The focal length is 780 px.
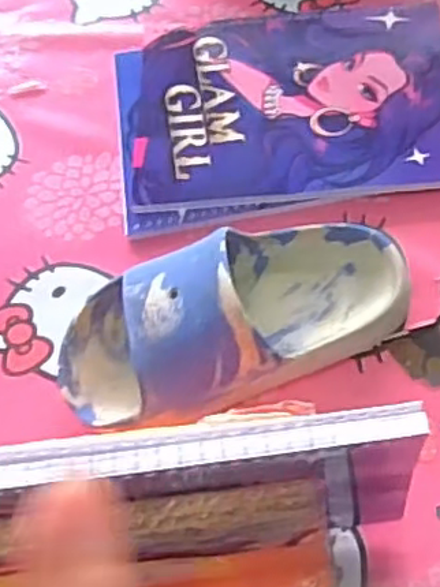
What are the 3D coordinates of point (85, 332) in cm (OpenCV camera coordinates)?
(-6.8, 1.9, 41.4)

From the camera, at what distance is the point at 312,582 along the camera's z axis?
13.65 inches

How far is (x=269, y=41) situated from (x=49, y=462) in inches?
13.53

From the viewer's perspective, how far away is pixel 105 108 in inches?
19.71

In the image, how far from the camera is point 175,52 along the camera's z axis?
1.655 ft

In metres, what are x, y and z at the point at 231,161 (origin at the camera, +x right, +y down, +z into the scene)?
(0.007, -0.078, 0.457)

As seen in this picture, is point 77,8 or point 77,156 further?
point 77,8

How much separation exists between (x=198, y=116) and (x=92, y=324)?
148 mm

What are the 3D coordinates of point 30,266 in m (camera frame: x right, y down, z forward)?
(-0.106, -0.016, 0.456)

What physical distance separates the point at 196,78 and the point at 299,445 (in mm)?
322

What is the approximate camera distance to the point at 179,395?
0.373 meters

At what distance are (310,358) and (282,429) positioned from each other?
0.493ft

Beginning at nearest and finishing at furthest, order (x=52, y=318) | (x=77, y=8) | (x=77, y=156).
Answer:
(x=52, y=318), (x=77, y=156), (x=77, y=8)

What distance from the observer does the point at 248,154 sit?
458 mm

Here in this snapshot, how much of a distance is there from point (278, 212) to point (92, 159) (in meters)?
0.124

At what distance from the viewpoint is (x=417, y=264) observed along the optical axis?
0.419 meters

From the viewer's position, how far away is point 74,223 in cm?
46.6

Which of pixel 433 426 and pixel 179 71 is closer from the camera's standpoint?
pixel 433 426

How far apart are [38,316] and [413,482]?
0.708 ft

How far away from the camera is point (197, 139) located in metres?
0.467

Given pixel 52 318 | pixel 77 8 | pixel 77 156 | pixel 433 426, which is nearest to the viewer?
pixel 433 426

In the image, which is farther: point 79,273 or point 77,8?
point 77,8

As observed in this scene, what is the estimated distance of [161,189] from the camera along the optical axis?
455mm
